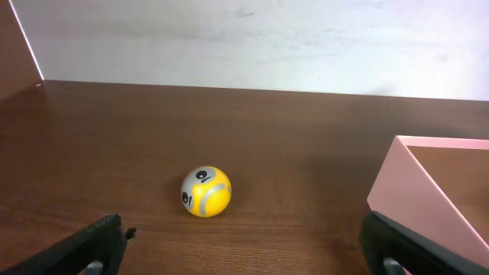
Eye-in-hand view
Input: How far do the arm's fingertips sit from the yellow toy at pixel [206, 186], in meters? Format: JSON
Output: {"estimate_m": 0.185}
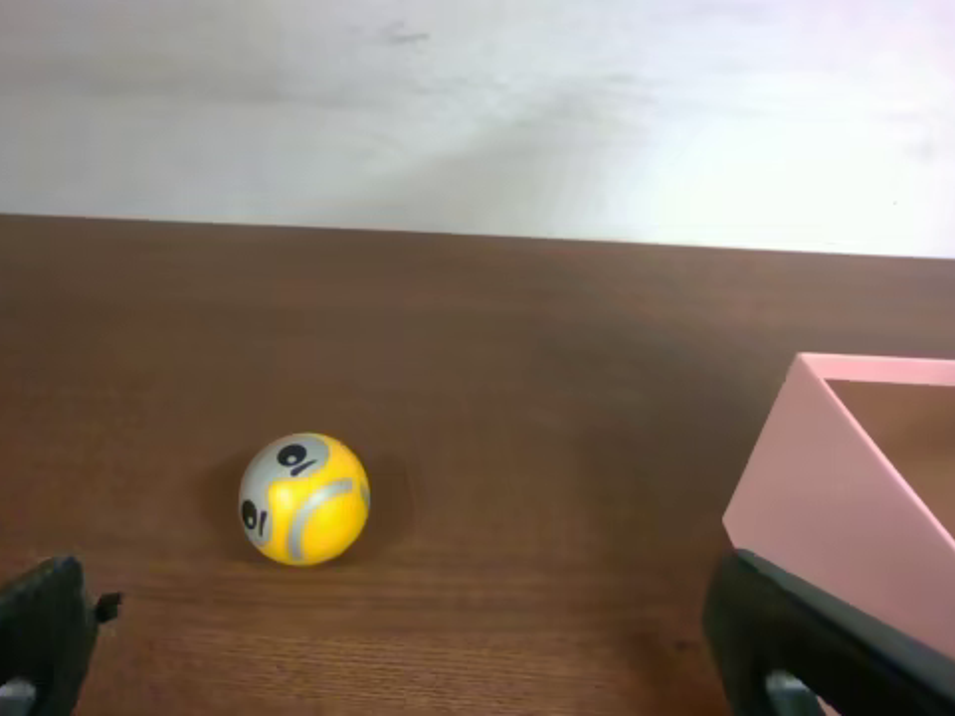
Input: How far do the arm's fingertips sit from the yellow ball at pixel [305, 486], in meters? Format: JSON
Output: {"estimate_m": 0.185}
